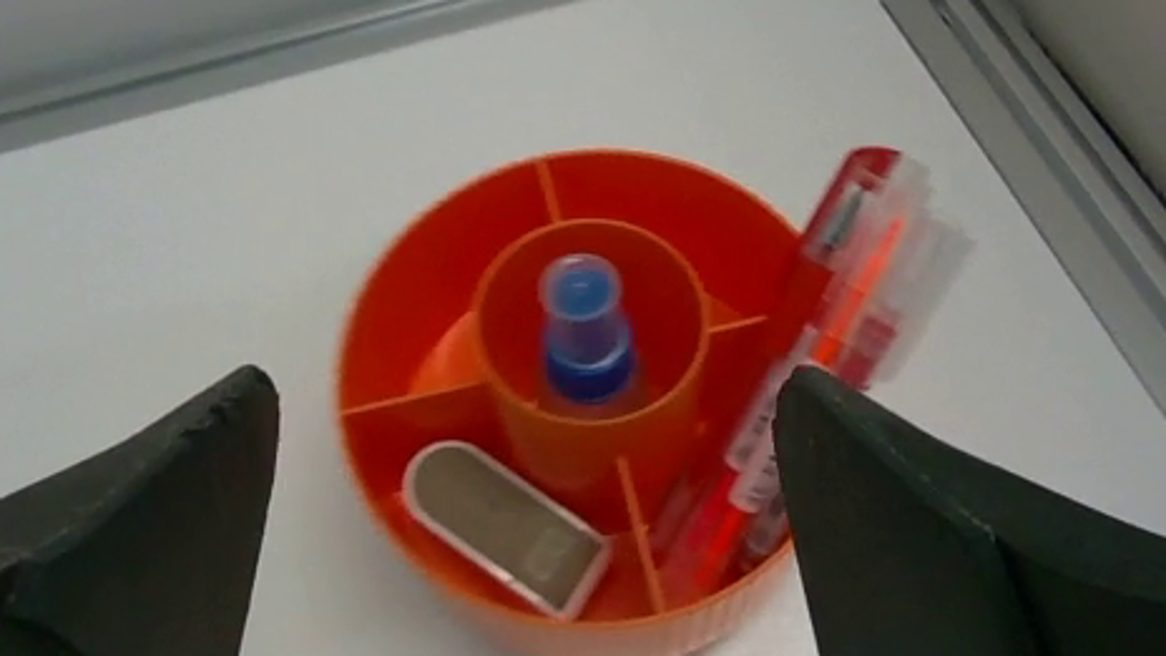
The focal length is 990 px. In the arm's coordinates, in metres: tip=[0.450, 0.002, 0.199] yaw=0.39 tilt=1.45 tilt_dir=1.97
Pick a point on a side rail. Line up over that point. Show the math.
Side rail: at (1056, 142)
Going straight down, the gripper lands at: (587, 645)
Gap right in the image ≈ 0.215 m
Gap up in the image ≈ 0.221 m
Image right, in the arm's axes = (cos(yaw), sin(yaw)) = (cos(0.39), sin(0.39)) = (0.925, 0.380)
Image up, in the arm's axes = (-sin(yaw), cos(yaw)) = (-0.380, 0.925)
Move = gap right * image right + gap up * image up = 0.215 * (0.925, 0.380) + 0.221 * (-0.380, 0.925) = (0.115, 0.286) m
New position = tip + move = (0.450, 0.002) + (0.115, 0.286) = (0.565, 0.288) m
Distance to move = sqrt(0.115^2 + 0.286^2) = 0.308 m
Lined up to begin with (within 0.02 m)? 0.308 >= 0.02, so no
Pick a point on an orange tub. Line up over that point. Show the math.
Orange tub: at (383, 380)
Going straight down, the gripper lands at: (587, 645)
Gap right in the image ≈ -0.061 m
Gap up in the image ≈ 0.076 m
Image right, in the arm's axes = (cos(yaw), sin(yaw)) = (cos(0.39), sin(0.39)) = (0.925, 0.380)
Image up, in the arm's axes = (-sin(yaw), cos(yaw)) = (-0.380, 0.925)
Move = gap right * image right + gap up * image up = -0.061 * (0.925, 0.380) + 0.076 * (-0.380, 0.925) = (-0.085, 0.047) m
New position = tip + move = (0.450, 0.002) + (-0.085, 0.047) = (0.365, 0.049) m
Distance to move = sqrt((-0.085)^2 + 0.047^2) = 0.097 m
Lined up to begin with (within 0.02 m)? 0.097 >= 0.02, so no
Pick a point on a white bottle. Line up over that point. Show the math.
White bottle: at (586, 320)
Going straight down, the gripper lands at: (587, 645)
Gap right in the image ≈ 0.007 m
Gap up in the image ≈ 0.044 m
Image right, in the arm's axes = (cos(yaw), sin(yaw)) = (cos(0.39), sin(0.39)) = (0.925, 0.380)
Image up, in the arm's axes = (-sin(yaw), cos(yaw)) = (-0.380, 0.925)
Move = gap right * image right + gap up * image up = 0.007 * (0.925, 0.380) + 0.044 * (-0.380, 0.925) = (-0.010, 0.043) m
New position = tip + move = (0.450, 0.002) + (-0.010, 0.043) = (0.440, 0.045) m
Distance to move = sqrt((-0.010)^2 + 0.043^2) = 0.044 m
Lined up to begin with (within 0.02 m)? 0.044 >= 0.02, so no
